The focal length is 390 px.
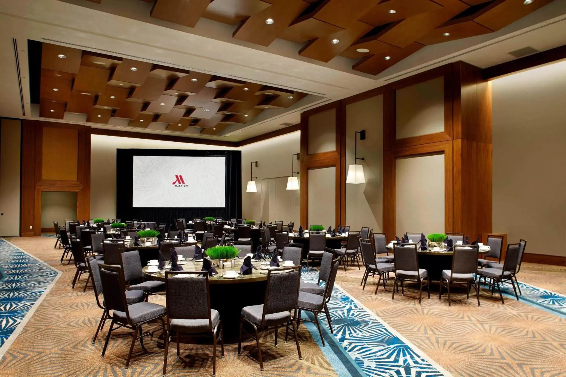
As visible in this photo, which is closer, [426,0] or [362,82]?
[426,0]

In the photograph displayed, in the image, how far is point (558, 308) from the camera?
16.6 feet

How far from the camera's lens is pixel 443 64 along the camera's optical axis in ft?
27.8

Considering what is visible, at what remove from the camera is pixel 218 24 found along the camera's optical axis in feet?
23.5

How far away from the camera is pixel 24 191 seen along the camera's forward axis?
14.7 m

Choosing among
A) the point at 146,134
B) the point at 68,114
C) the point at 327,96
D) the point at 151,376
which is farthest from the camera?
the point at 146,134

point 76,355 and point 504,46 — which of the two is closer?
point 76,355

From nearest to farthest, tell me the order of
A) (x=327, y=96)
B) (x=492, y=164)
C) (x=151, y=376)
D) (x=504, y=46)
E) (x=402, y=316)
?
1. (x=151, y=376)
2. (x=402, y=316)
3. (x=504, y=46)
4. (x=492, y=164)
5. (x=327, y=96)

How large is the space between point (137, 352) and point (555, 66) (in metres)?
9.56

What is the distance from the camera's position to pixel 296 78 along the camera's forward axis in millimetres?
9398

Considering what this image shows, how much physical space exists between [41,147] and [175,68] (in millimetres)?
9160

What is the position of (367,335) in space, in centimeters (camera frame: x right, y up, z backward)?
(90, -155, -408)

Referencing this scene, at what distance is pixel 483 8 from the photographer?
21.2 ft

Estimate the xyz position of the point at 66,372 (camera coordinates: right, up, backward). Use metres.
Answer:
(-1.79, -1.53, -3.19)

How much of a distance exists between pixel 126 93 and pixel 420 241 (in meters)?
9.25

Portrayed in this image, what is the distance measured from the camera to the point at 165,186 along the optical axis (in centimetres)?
1688

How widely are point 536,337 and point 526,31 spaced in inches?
217

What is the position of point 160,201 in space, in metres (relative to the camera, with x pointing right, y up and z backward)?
(-5.32, -0.58, -16.77)

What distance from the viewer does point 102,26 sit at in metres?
6.58

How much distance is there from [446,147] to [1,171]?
15.3 m

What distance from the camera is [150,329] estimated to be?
13.9 ft

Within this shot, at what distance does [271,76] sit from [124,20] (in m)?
3.70

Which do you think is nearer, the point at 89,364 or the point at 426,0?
the point at 89,364
